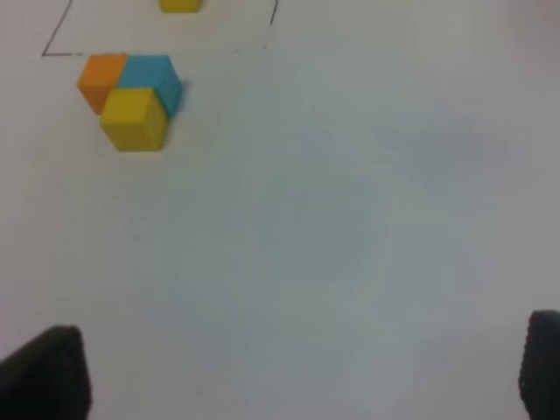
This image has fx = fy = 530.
Check which of point <236, 33> and point <54, 316> is farther from the camera.

point <236, 33>

Could you estimate how far point <209, 396> is from the camera in centimeters? Leave out the unit.

34.2

Of point <347, 324> and point <353, 85>, which sits deeper in the scene?

point <353, 85>

How far is point <251, 335> from me, looking through this camera in centimeters? Leave out the unit.

36.4

Distance of point <224, 363> from the lens in centimeters? Leave out the unit.

35.5

